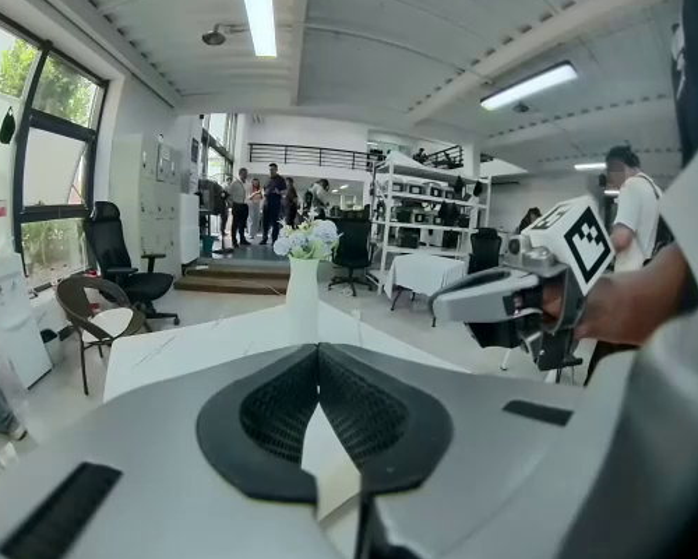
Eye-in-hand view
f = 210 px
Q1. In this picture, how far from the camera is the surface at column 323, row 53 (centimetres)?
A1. About 148.4 cm.

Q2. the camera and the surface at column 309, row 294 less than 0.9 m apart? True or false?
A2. True

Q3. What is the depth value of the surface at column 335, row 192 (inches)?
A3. 181.7 in or so.

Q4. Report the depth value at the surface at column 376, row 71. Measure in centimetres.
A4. Around 183.9 cm.

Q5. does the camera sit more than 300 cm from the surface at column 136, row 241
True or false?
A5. False

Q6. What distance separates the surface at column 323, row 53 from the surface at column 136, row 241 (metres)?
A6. Just about 2.834 m.

